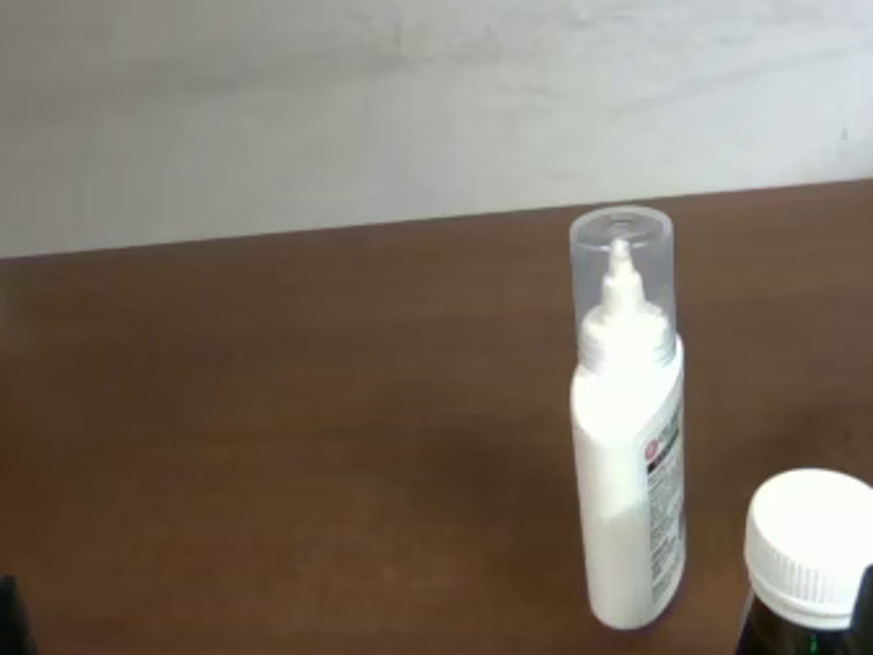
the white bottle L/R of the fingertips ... right
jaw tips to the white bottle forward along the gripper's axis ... 0.142 m
